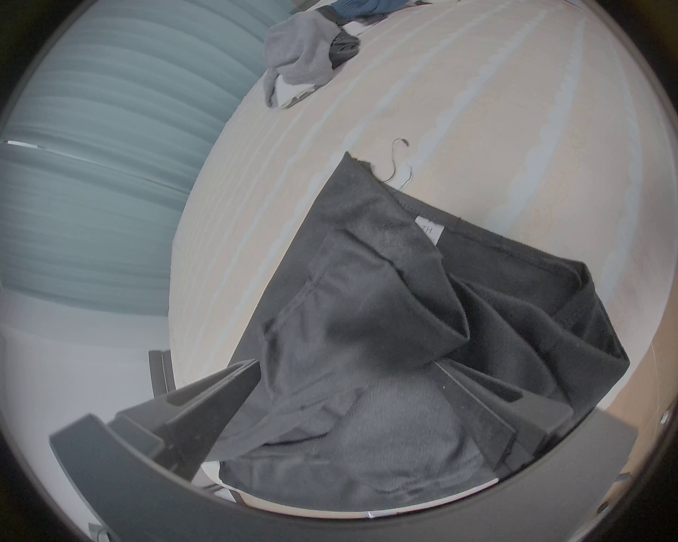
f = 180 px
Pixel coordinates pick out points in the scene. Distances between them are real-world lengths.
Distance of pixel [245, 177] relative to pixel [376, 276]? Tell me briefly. My estimate is 33.4 cm.
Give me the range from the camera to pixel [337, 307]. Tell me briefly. Roughly 12.5 cm.
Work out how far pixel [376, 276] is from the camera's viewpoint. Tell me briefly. 11.1 cm.
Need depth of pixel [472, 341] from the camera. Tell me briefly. Roughly 7.7 cm from the viewpoint.
